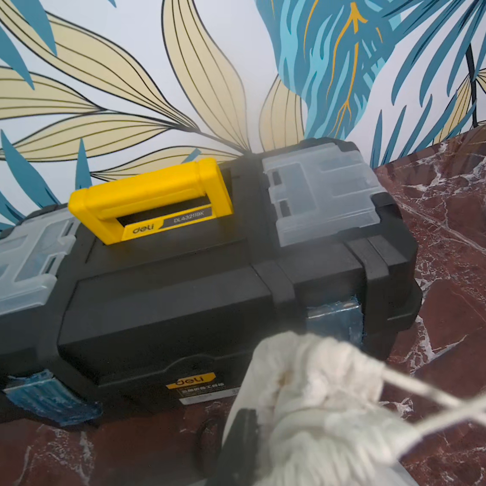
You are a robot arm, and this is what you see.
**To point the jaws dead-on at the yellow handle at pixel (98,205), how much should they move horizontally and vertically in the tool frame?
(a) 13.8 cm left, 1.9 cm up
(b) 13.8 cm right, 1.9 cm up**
a

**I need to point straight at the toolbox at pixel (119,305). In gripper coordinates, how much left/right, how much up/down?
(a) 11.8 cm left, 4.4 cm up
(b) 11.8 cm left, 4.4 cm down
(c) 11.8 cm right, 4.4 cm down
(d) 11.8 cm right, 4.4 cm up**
b

